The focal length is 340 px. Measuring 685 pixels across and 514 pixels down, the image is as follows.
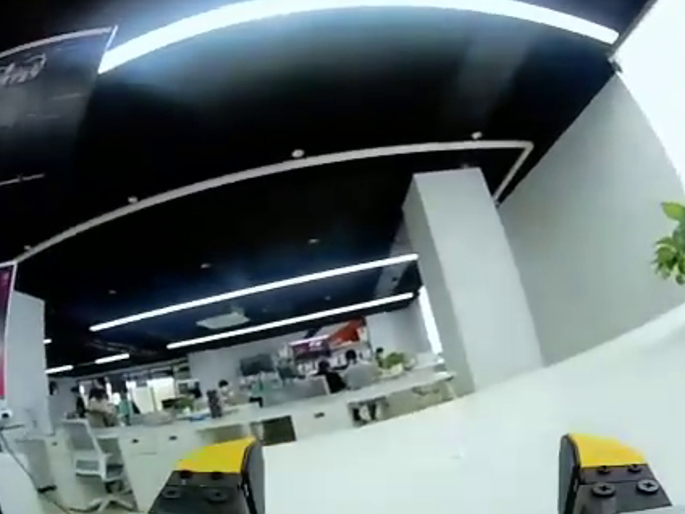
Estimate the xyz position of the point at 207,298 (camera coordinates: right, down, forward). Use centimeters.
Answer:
(-203.0, 57.3, 481.0)

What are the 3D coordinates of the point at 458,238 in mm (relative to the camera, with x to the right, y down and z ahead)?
(1109, -188, 3176)

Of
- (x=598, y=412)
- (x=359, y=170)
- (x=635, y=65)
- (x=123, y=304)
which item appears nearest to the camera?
(x=598, y=412)

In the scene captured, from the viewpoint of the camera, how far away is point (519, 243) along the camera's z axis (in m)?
3.831

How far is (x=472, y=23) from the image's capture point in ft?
6.189

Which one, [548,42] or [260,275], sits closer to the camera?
[548,42]

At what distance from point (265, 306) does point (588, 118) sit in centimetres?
490.1

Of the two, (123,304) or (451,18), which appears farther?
(123,304)

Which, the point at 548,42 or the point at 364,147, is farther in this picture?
the point at 364,147

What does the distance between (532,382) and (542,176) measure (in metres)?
3.155

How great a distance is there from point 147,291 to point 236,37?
3.957m

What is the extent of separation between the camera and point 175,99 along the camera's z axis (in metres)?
2.192

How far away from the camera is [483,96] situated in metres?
2.575

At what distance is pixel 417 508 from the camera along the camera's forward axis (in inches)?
11.91

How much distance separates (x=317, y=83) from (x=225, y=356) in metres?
4.334

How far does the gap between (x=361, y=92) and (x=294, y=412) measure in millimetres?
2484

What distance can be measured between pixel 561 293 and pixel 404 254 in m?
2.298

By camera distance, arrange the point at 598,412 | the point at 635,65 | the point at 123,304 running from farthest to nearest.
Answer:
the point at 123,304 > the point at 635,65 > the point at 598,412

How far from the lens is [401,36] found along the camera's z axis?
2.021 m

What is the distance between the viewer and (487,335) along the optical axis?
2822mm

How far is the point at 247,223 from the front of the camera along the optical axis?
3.877 m

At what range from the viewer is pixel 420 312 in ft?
15.540

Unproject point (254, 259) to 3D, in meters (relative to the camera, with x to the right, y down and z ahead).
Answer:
(-1.192, 0.021, 4.520)
